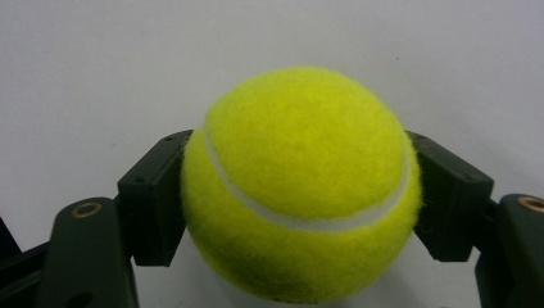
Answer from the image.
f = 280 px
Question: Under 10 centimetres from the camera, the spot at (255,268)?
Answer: Yes

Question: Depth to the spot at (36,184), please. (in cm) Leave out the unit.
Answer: 13

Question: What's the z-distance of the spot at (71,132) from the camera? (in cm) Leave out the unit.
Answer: 13

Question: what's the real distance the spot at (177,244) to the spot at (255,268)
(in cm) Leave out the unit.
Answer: 3

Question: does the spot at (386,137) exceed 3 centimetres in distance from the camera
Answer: Yes

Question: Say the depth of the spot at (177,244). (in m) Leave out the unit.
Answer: 0.08

